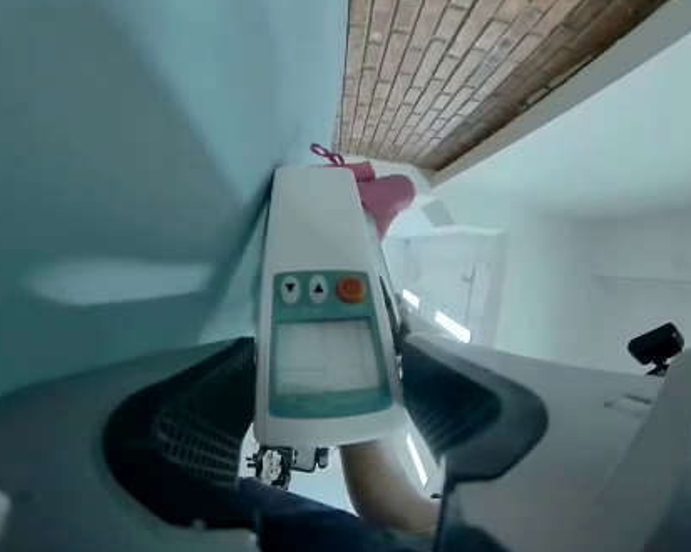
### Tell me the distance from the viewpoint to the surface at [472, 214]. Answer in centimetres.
158.5

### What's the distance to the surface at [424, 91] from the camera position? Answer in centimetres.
70.9

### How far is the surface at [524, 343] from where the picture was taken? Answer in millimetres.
1853

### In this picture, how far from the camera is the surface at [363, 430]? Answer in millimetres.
105

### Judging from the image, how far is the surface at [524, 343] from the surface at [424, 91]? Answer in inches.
79.7

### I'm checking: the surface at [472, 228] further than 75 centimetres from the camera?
yes

